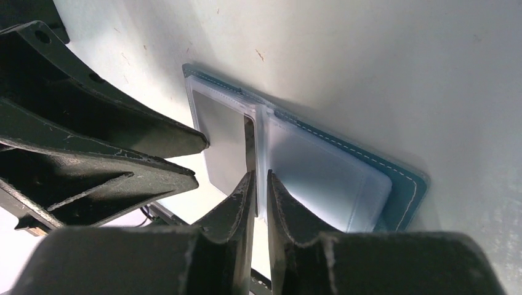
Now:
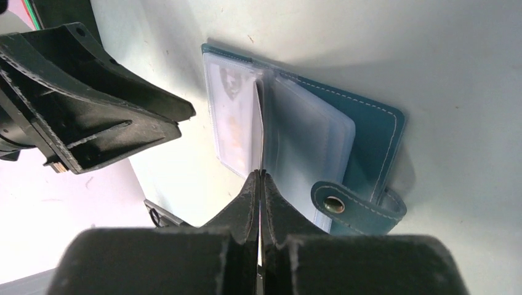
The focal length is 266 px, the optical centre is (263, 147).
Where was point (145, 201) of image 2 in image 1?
hidden
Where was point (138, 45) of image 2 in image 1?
[106, 31]
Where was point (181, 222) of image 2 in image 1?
[172, 215]
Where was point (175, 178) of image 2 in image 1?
hidden
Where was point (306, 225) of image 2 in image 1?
on the gripper
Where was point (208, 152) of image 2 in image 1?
[202, 162]
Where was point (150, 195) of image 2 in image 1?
hidden
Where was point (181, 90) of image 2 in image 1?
[166, 92]
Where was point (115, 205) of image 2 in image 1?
hidden
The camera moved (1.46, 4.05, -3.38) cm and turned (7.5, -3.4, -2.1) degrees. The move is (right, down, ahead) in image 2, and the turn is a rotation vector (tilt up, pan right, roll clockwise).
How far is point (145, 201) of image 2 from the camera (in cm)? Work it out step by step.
Match in image 1: hidden, so can't triangulate
Depth ≈ 82.0 cm
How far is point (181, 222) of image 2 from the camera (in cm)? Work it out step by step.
Match in image 1: (172, 215)
Lens distortion: small
With the camera's turn undone = (172, 215) rotated by (-7.5, 3.4, 2.1) degrees = (183, 249)
Parallax in y = 249 - 222 = 27 px
Pixels from centre = 249 - 147 = 102 px
Depth = (focal length × move down - pixels from centre × move ahead) / parallax = (266 × 4.05 - 102 × (-3.38)) / 27 = (1077.3 - (-344.76)) / 27 = 1422.06 / 27 = 52.7 cm
